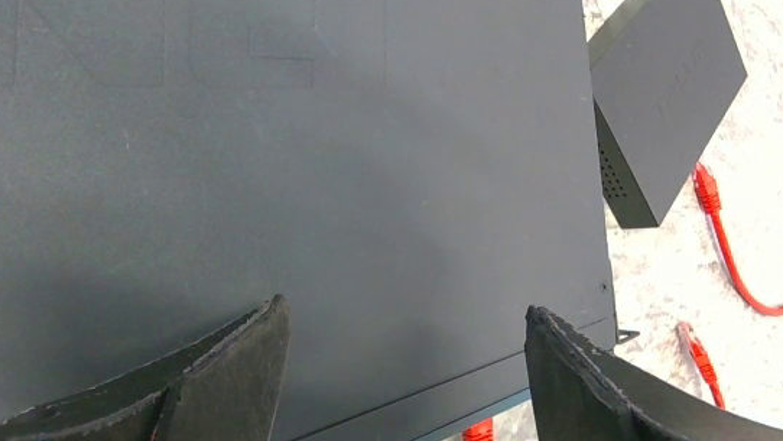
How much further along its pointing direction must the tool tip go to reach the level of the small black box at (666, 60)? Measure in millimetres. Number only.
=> 212
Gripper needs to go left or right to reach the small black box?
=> right
